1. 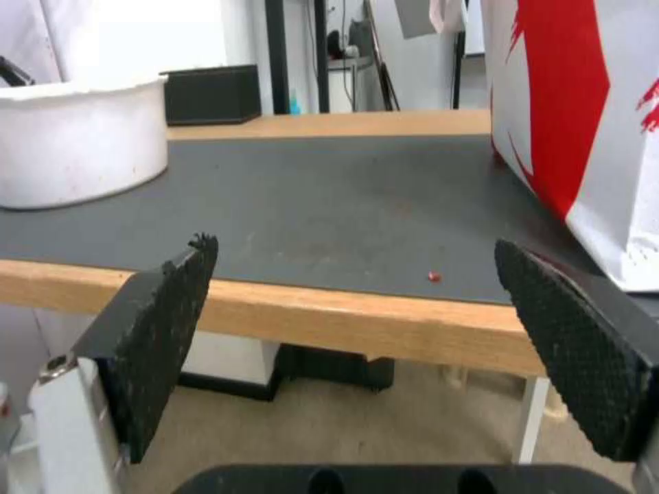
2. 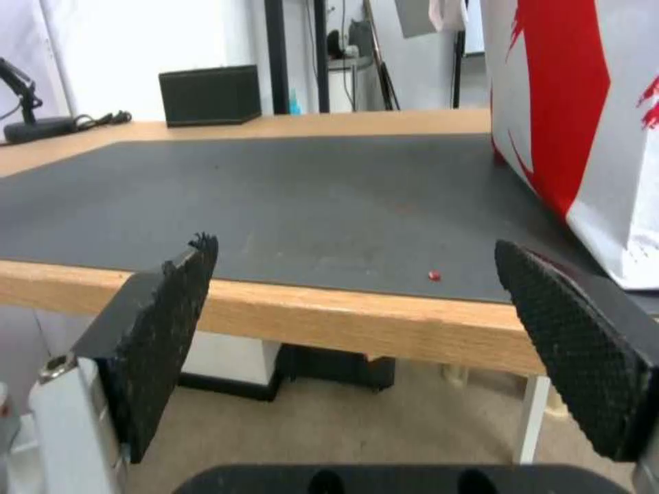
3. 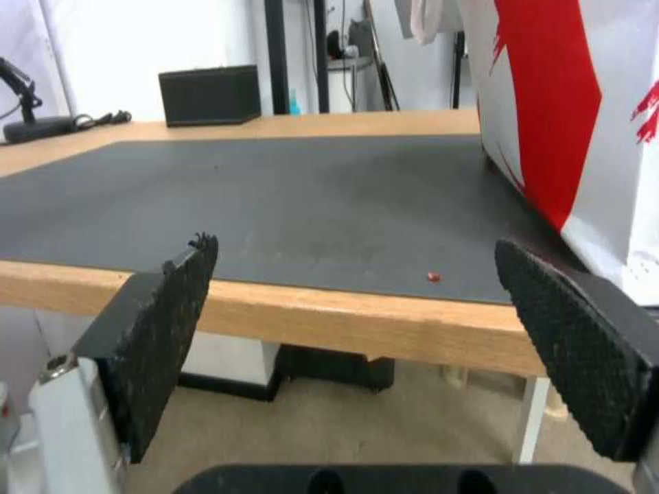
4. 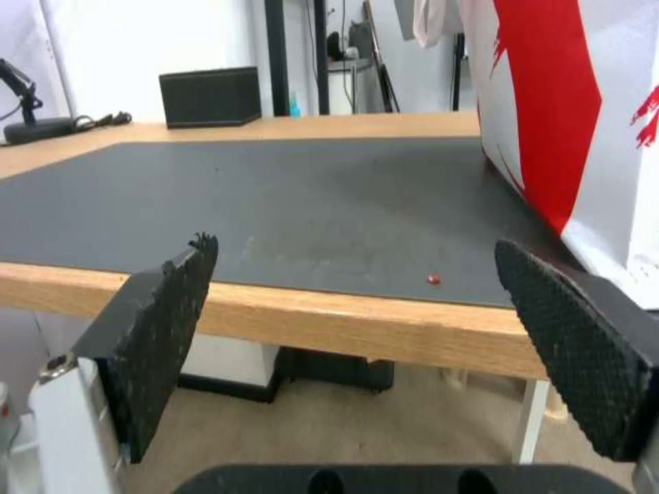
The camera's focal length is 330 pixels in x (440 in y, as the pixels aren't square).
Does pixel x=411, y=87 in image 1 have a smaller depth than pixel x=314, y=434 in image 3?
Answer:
no
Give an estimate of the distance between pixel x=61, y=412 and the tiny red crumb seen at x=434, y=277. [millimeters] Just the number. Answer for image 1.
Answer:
210
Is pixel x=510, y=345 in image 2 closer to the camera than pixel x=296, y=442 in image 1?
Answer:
yes
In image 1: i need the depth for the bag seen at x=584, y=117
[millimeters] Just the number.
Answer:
200
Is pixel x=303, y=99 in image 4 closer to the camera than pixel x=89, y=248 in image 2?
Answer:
no
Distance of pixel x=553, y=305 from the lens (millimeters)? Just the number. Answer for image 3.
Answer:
97
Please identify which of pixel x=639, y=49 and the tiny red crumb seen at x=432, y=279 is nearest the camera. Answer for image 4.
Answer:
pixel x=639, y=49
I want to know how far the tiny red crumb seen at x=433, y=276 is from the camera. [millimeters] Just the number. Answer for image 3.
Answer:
233
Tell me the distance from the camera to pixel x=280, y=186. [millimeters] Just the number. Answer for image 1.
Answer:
400
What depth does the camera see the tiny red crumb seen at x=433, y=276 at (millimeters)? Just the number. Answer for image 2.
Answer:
234
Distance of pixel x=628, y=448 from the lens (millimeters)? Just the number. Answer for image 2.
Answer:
74
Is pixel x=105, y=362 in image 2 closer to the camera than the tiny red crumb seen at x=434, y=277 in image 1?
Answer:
yes
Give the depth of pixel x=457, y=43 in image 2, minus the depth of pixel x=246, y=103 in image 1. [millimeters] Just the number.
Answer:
1511
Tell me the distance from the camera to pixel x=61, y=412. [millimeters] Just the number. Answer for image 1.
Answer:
61
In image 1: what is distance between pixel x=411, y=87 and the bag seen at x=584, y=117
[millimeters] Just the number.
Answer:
2988
